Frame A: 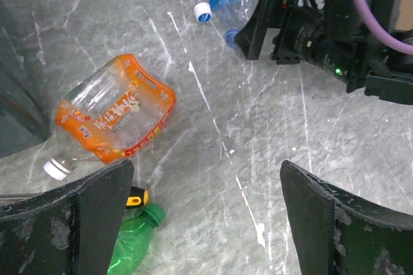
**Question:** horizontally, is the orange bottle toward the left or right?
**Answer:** Left.

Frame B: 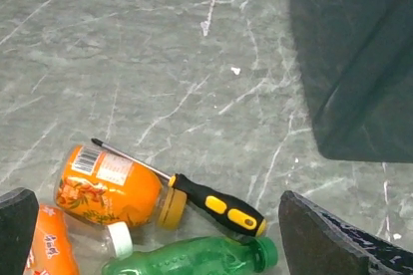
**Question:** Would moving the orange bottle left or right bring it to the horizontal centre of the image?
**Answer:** Right.

